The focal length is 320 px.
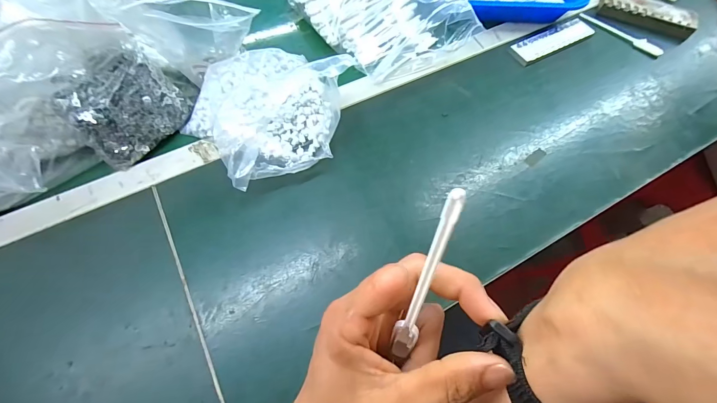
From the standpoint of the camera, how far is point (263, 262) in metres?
0.355

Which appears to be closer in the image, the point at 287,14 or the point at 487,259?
the point at 487,259

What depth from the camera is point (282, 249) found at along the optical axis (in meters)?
0.361

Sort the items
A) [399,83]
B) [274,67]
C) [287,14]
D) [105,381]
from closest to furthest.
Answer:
[105,381] → [274,67] → [399,83] → [287,14]

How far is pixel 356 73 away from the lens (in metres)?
0.474

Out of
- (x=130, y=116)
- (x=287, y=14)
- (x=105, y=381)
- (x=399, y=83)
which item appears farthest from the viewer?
(x=287, y=14)

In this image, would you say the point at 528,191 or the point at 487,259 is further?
the point at 528,191

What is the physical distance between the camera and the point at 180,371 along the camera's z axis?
307mm

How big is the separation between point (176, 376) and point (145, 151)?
27.0 centimetres

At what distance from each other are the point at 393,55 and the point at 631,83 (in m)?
0.366

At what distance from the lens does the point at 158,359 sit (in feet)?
1.011

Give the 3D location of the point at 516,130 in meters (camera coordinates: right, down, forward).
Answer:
(0.221, -0.099, 0.446)

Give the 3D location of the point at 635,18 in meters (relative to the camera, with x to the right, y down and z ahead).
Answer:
(0.461, -0.304, 0.532)

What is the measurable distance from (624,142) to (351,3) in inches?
17.84

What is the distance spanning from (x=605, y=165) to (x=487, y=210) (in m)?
0.177

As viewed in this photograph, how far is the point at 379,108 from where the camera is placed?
46.1 cm

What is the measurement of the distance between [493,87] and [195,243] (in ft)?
1.500

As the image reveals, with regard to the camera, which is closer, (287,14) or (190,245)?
(190,245)

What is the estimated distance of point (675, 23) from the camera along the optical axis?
52.0 centimetres

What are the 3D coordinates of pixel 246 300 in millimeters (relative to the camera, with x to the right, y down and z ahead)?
(-118, 104, 337)

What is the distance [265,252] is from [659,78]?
0.631 m

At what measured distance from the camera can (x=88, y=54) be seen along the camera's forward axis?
34.5cm

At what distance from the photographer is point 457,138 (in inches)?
17.19
